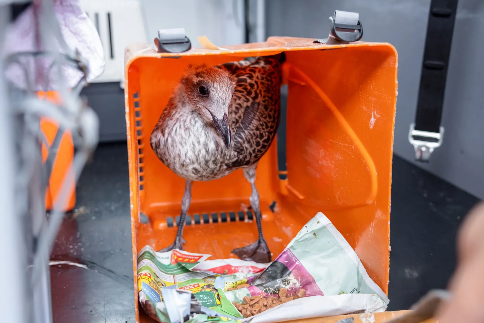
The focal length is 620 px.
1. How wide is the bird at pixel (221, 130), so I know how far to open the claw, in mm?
187 millimeters
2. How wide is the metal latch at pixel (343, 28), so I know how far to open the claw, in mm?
47 millimeters
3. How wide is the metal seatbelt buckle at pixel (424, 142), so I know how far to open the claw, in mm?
64 millimeters
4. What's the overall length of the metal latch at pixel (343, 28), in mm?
69 millimeters
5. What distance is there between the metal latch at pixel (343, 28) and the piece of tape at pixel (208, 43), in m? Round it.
0.18 meters
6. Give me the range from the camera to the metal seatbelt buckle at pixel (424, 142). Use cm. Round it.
113 centimeters
